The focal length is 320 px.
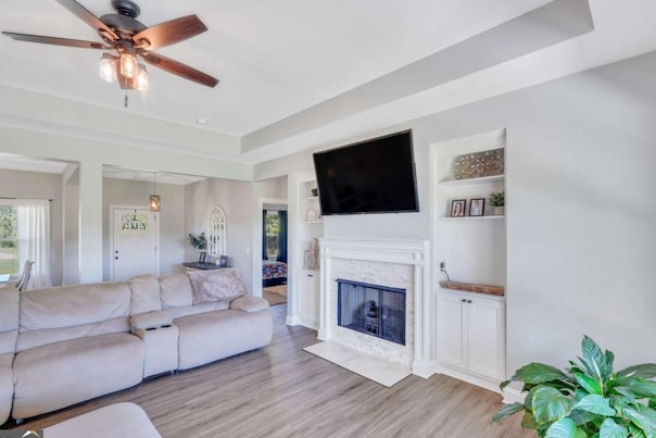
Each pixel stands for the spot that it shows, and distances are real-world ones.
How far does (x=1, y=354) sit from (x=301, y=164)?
366 cm

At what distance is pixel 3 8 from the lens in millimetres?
1992

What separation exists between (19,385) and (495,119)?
435 centimetres

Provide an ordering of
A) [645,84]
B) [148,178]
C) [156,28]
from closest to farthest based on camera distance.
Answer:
[156,28] → [645,84] → [148,178]

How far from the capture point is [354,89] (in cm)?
319

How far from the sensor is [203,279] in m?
4.02

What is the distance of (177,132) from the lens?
4248 millimetres

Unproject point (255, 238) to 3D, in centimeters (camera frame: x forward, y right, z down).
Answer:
(568, -129, 35)

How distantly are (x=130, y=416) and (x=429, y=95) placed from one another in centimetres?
302

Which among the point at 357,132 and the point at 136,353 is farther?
the point at 357,132

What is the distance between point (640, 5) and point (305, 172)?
11.8ft

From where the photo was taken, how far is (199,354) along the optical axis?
333cm

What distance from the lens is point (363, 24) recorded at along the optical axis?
2214 millimetres

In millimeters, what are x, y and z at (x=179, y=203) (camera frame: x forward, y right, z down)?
(8229, -3831, -392)

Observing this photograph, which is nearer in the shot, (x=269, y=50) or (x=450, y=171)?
(x=269, y=50)

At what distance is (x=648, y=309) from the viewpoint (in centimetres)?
217

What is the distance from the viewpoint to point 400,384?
308cm

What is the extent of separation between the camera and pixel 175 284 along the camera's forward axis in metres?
3.83

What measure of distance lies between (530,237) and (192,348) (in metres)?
3.32

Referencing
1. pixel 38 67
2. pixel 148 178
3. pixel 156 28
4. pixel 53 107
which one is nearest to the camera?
pixel 156 28

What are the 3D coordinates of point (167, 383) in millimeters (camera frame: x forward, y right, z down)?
(3090, -1561, 1596)

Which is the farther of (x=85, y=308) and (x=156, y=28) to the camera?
(x=85, y=308)

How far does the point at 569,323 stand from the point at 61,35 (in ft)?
14.1
